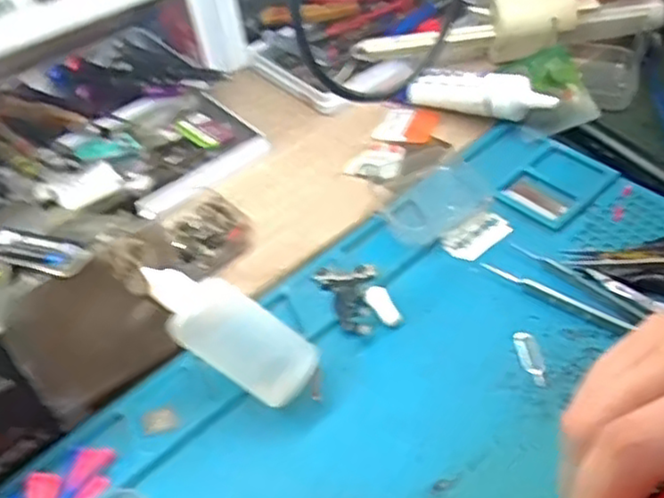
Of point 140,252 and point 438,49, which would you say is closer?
point 140,252

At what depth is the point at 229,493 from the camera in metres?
0.314

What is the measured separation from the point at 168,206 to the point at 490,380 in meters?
0.235

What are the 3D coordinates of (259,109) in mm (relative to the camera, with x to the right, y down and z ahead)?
(-52, -103, 527)

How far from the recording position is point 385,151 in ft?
1.559

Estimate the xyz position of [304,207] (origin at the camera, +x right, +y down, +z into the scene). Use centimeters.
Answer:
(-1.7, -2.6, 44.8)

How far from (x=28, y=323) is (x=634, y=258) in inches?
11.71

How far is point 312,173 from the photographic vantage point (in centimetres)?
47.0

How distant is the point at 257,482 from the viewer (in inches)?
12.50

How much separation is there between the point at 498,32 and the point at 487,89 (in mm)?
79

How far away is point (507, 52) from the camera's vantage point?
522 millimetres

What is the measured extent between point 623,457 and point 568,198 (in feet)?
0.854

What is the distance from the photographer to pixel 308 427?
1.088 ft

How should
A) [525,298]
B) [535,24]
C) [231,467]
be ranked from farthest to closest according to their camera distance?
[535,24]
[525,298]
[231,467]

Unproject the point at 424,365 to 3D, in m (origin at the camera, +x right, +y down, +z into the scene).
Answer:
(0.047, 0.059, 0.352)

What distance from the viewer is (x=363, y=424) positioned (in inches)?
13.00

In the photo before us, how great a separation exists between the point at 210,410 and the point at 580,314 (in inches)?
7.62

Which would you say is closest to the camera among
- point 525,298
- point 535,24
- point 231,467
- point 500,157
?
point 231,467

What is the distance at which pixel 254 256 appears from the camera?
423mm

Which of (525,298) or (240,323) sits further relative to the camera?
(525,298)

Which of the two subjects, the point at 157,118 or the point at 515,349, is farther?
the point at 157,118

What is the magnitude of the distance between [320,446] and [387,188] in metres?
0.188

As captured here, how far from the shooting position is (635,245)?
387 millimetres
